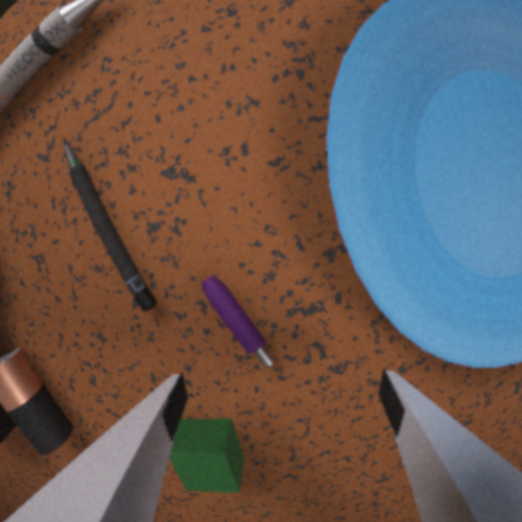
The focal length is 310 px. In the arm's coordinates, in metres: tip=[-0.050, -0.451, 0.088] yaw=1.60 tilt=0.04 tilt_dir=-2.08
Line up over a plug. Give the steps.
Plug: pixel (236, 320)
Spot straight below the gripper: (284, 346)
Error right in the image: about -0.020 m
Error up in the image: about 0.017 m
Image right, in the arm's axes = (cos(yaw), sin(yaw)) = (cos(1.60), sin(1.60)) = (-0.029, 1.000)
Image up, in the arm's axes = (-sin(yaw), cos(yaw)) = (-1.000, -0.029)
Move = error right * image right + error up * image up = -0.020 * (-0.029, 1.000) + 0.017 * (-1.000, -0.029) = (-0.016, -0.020) m
Target = tip + move = (-0.050, -0.451) + (-0.016, -0.020) = (-0.066, -0.471) m
Distance to move = sqrt((-0.016)^2 + (-0.020)^2) = 0.026 m
Lined up before moving (within 0.02 m)? 0.026 >= 0.02, so no
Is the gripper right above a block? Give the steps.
Block: pixel (208, 455)
Spot straight below the gripper: (284, 346)
Error right in the image: about -0.036 m
Error up in the image: about -0.047 m
Image right, in the arm's axes = (cos(yaw), sin(yaw)) = (cos(1.60), sin(1.60)) = (-0.029, 1.000)
Image up, in the arm's axes = (-sin(yaw), cos(yaw)) = (-1.000, -0.029)
Move = error right * image right + error up * image up = -0.036 * (-0.029, 1.000) + (-0.047) * (-1.000, -0.029) = (0.048, -0.035) m
Target = tip + move = (-0.050, -0.451) + (0.048, -0.035) = (-0.002, -0.486) m
Distance to move = sqrt(0.048^2 + (-0.035)^2) = 0.059 m
Lined up (within 0.02 m)? 0.059 >= 0.02, so no
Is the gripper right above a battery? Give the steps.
Battery: pixel (30, 402)
Spot straight below the gripper: (284, 346)
Error right in the image: about -0.147 m
Error up in the image: about -0.033 m
Image right, in the arm's axes = (cos(yaw), sin(yaw)) = (cos(1.60), sin(1.60)) = (-0.029, 1.000)
Image up, in the arm's axes = (-sin(yaw), cos(yaw)) = (-1.000, -0.029)
Move = error right * image right + error up * image up = -0.147 * (-0.029, 1.000) + (-0.033) * (-1.000, -0.029) = (0.037, -0.146) m
Target = tip + move = (-0.050, -0.451) + (0.037, -0.146) = (-0.013, -0.597) m
Distance to move = sqrt(0.037^2 + (-0.146)^2) = 0.151 m
Lined up (within 0.02 m)? 0.151 >= 0.02, so no
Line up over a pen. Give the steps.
Pen: pixel (109, 230)
Spot straight below the gripper: (284, 346)
Error right in the image: about -0.072 m
Error up in the image: about 0.055 m
Image right, in the arm's axes = (cos(yaw), sin(yaw)) = (cos(1.60), sin(1.60)) = (-0.029, 1.000)
Image up, in the arm's axes = (-sin(yaw), cos(yaw)) = (-1.000, -0.029)
Move = error right * image right + error up * image up = -0.072 * (-0.029, 1.000) + 0.055 * (-1.000, -0.029) = (-0.053, -0.074) m
Target = tip + move = (-0.050, -0.451) + (-0.053, -0.074) = (-0.103, -0.525) m
Distance to move = sqrt((-0.053)^2 + (-0.074)^2) = 0.091 m
Lined up before moving (within 0.02 m)? 0.091 >= 0.02, so no
